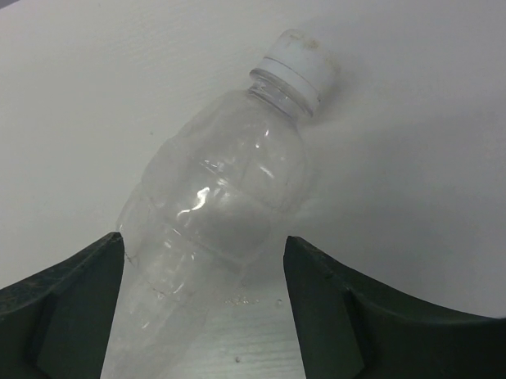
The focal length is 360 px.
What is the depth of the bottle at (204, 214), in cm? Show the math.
True size ~ 7.7 cm
Edge pixels: (146, 168), (257, 255)
Apparent size = sqrt((257 - 146)**2 + (255 - 168)**2) = 141 px
Distance from the camera = focal length * true size / apparent size = 360 * 7.7 / 141 = 19.7 cm
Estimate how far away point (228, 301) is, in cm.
18.6
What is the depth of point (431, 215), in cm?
15.7
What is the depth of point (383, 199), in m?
0.16
